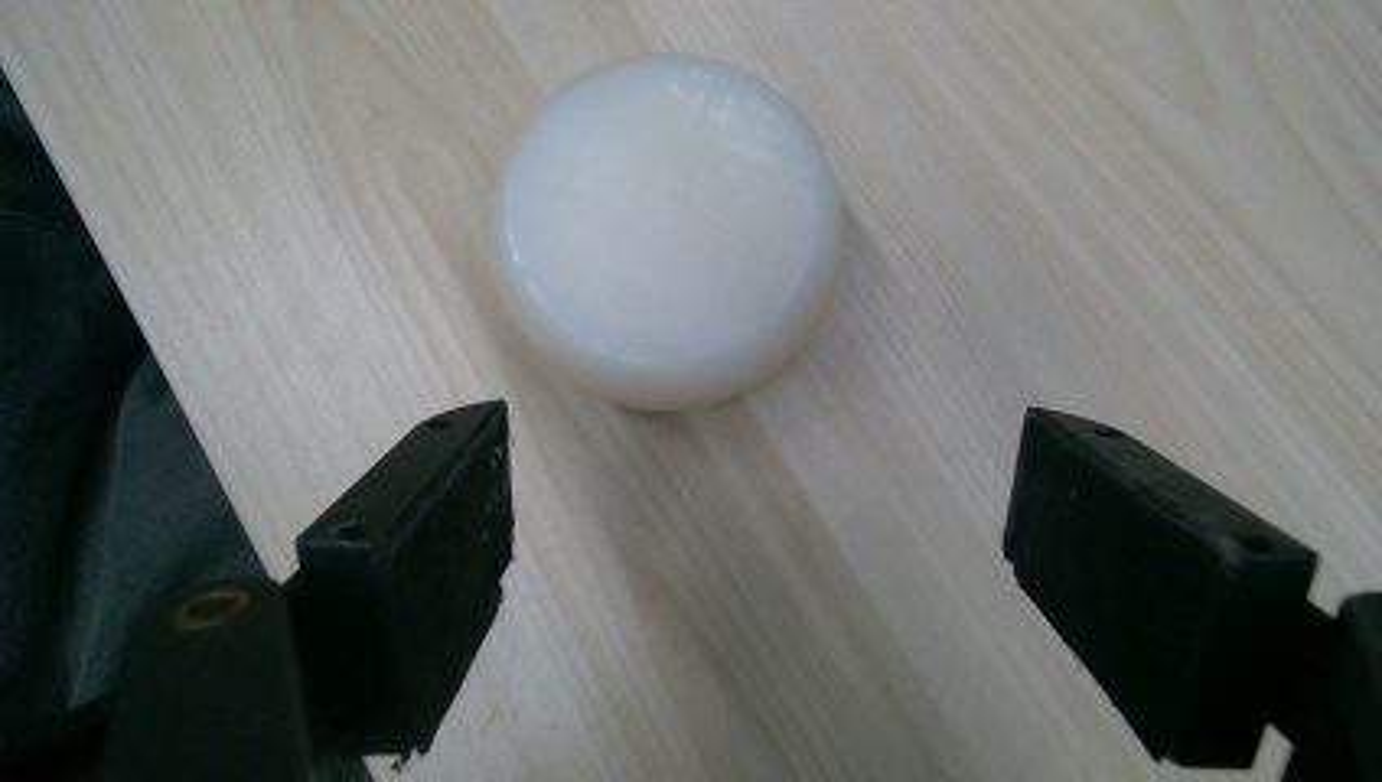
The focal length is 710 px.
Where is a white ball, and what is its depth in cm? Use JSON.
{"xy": [669, 213], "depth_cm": 12.5}
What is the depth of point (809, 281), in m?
0.126
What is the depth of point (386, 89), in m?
0.168
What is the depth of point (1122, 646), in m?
0.075
